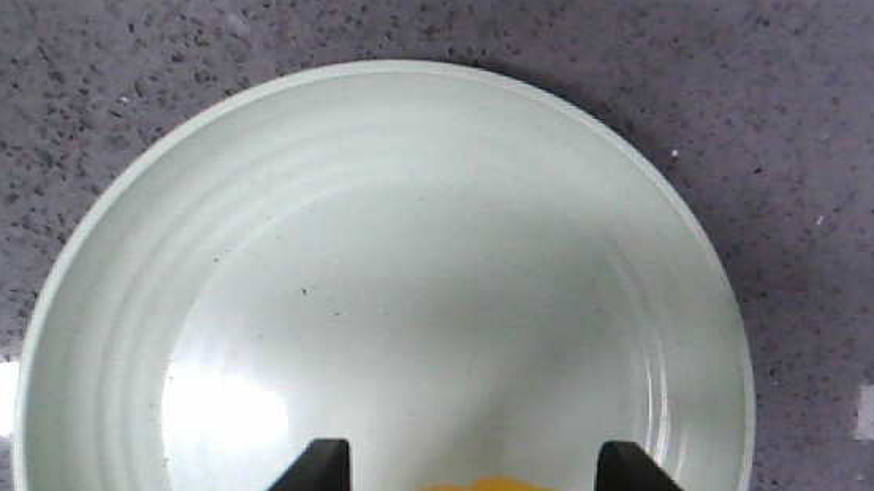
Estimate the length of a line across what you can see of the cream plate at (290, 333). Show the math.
True size ≈ 19.1 cm
Opposite edges: (22, 375), (720, 268)
Size in the image = sqrt((720 - 22)^2 + (375 - 268)^2) = 706 px
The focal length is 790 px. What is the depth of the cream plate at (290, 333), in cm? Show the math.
Depth = focal length * true size / size in the image = 790 * 19.1 / 706 = 21.4 cm
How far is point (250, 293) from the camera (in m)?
0.229
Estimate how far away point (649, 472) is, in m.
0.107
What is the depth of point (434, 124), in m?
0.223
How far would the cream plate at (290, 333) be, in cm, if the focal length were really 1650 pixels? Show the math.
Depth = focal length * true size / size in the image = 1650 * 19.1 / 706 = 44.6 cm
